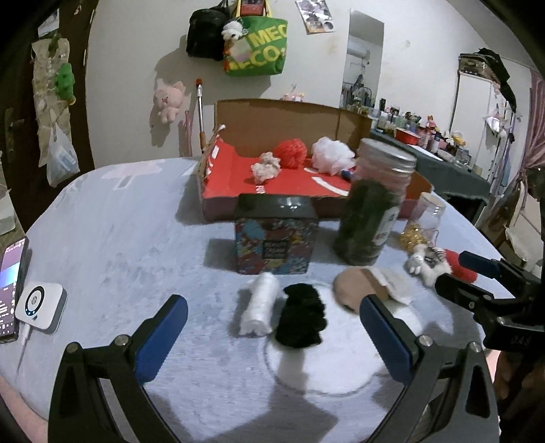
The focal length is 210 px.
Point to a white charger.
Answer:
(39, 305)

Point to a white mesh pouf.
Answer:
(332, 154)

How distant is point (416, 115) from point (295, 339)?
1756 millimetres

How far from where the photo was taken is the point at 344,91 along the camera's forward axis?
1.105m

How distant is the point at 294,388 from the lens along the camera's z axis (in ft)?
0.373

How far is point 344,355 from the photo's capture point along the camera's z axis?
0.440 ft

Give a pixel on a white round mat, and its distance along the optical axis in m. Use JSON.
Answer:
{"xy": [327, 358], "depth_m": 0.133}

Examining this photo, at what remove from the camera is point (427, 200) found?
203 mm

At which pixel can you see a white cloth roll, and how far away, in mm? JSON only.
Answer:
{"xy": [257, 308], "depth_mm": 135}

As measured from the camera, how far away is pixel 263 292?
146mm

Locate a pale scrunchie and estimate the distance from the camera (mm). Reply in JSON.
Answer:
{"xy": [266, 168], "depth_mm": 335}

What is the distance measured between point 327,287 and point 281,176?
0.821 ft

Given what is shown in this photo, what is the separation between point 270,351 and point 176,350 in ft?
0.230

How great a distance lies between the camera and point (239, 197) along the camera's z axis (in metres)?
0.179

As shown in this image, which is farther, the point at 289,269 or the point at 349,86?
the point at 349,86

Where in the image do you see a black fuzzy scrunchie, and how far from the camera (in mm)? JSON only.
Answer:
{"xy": [301, 320], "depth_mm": 133}

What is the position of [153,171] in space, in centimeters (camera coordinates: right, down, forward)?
(-25.1, -13.6, 37.4)

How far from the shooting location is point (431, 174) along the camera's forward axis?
2.649 feet

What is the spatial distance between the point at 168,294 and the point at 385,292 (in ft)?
0.655

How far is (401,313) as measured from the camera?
0.540 feet

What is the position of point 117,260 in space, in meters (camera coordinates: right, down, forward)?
(-0.172, 0.027, 0.183)

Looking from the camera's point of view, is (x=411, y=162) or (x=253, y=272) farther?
(x=253, y=272)

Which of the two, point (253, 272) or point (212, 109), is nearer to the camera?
point (253, 272)
